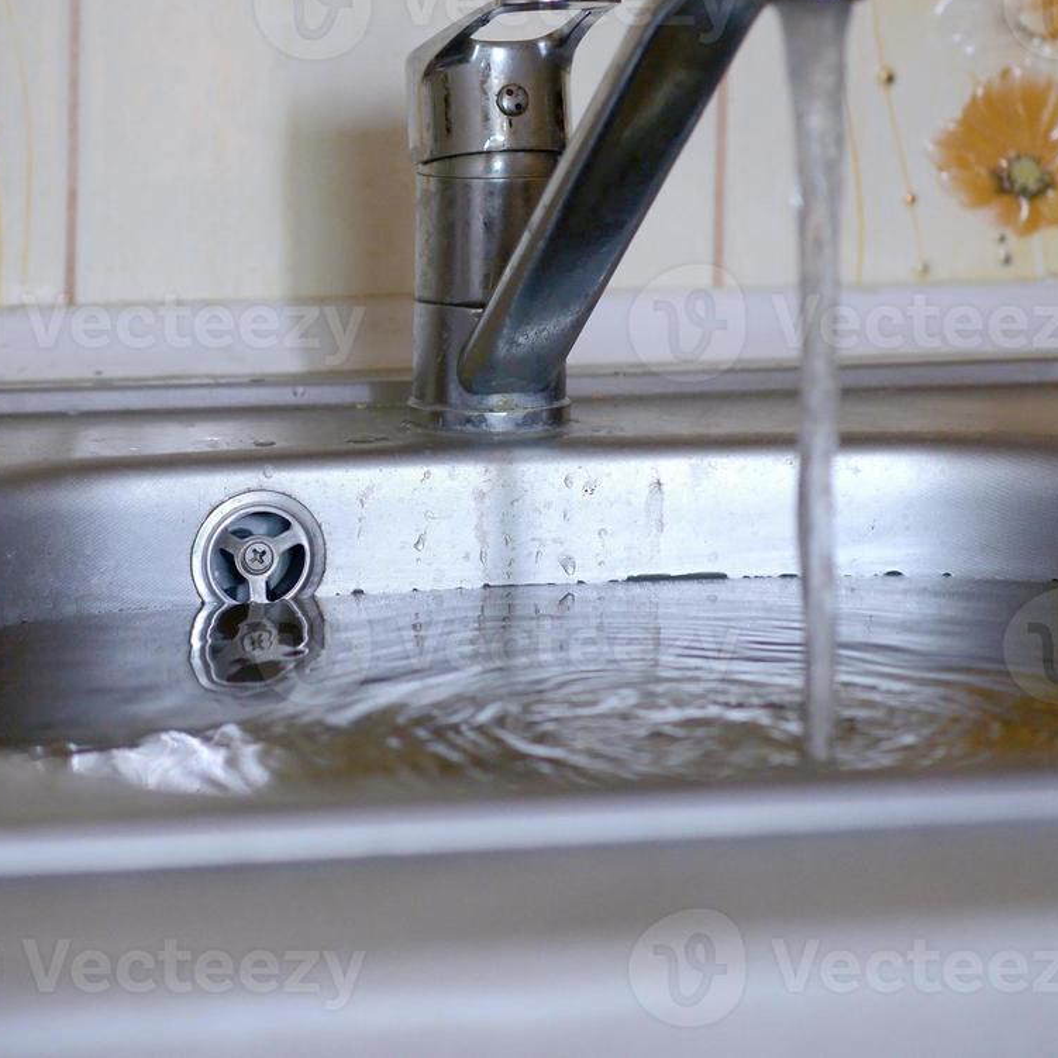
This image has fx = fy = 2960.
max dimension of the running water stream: 0.185 meters.
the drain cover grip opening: 0.043 meters.
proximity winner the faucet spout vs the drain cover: The faucet spout.
